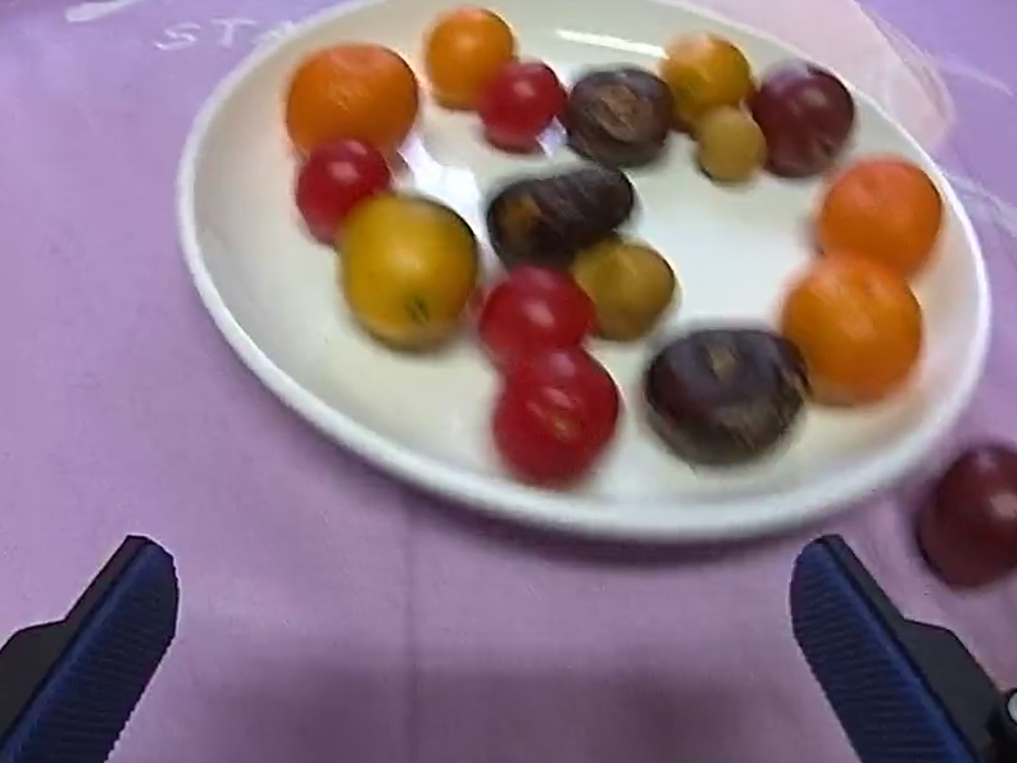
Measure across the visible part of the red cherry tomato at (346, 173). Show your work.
Physical size ≈ 2.9 cm
Endpoints: (301, 217), (373, 148)
Size in pixels = √((373 - 301)² + (217 - 148)²) = 100 px
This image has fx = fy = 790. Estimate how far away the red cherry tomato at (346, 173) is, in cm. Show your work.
Depth = focal length × physical size / size in pixels = 790 × 2.9 / 100 = 22.9 cm
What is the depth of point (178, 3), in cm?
33.7
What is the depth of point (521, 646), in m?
0.17
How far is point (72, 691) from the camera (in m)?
0.08
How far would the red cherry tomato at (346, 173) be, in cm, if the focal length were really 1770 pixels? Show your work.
Depth = focal length × physical size / size in pixels = 1770 × 2.9 / 100 = 51.3 cm
